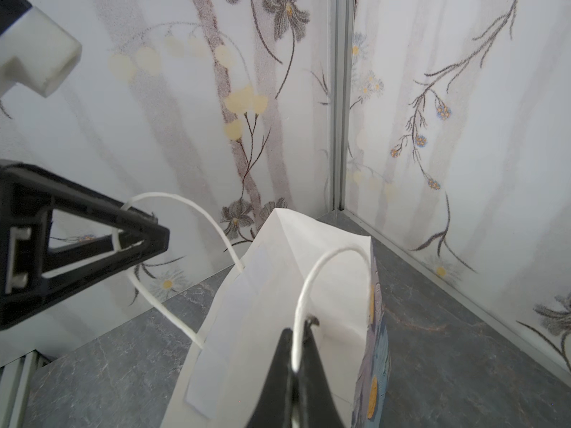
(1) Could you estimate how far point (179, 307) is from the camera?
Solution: approximately 51.5 cm
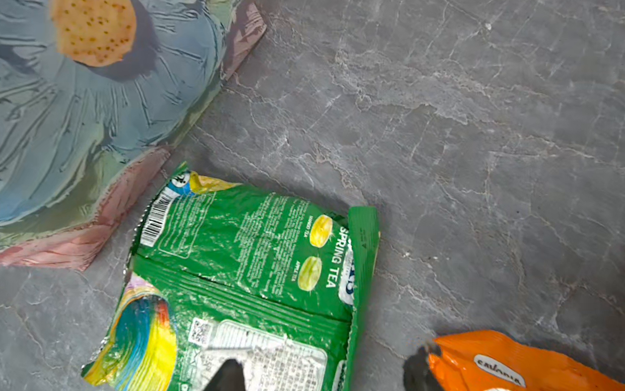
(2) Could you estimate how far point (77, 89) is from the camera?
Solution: approximately 13.7 cm
